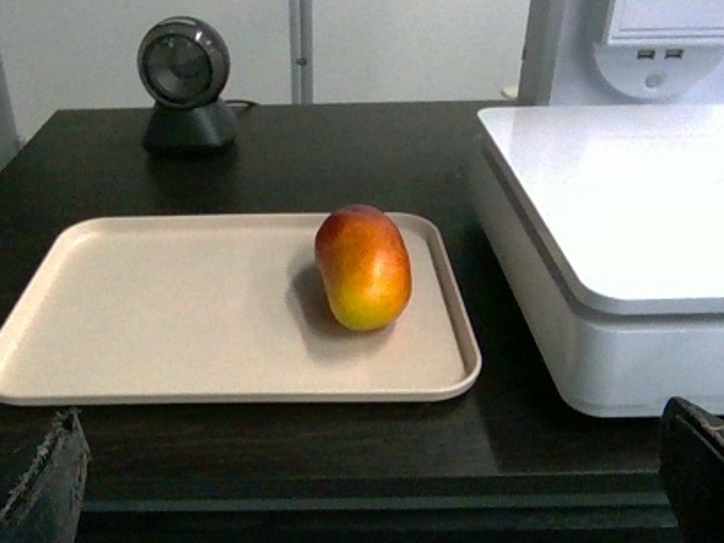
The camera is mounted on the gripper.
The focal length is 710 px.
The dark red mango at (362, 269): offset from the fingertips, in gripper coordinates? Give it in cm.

Move 2.8 cm to the right, 15.8 cm down and 30.3 cm forward.

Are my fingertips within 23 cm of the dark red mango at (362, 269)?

nope

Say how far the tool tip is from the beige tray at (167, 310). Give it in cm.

My estimate: 40.6 cm.

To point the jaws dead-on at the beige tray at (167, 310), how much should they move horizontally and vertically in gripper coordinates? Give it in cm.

The sideways and vertical offset from the gripper's axis to the beige tray at (167, 310) is 10.3 cm to the left and 20.9 cm down.

